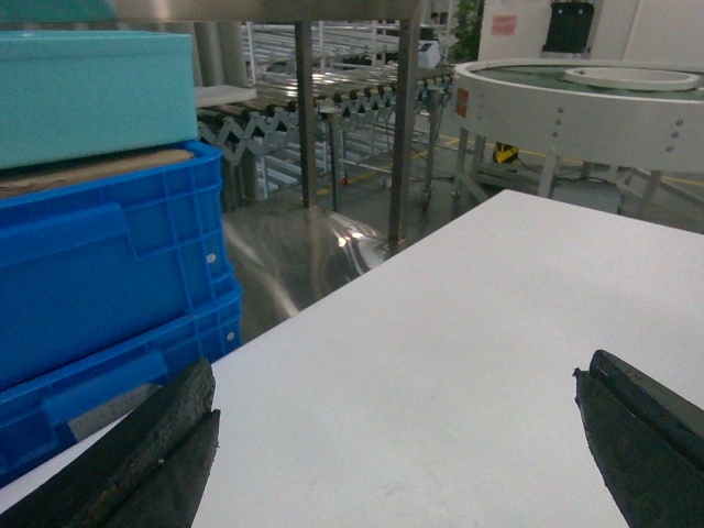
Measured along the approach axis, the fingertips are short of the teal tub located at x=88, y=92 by 35cm.
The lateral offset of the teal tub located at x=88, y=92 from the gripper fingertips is 25cm left.
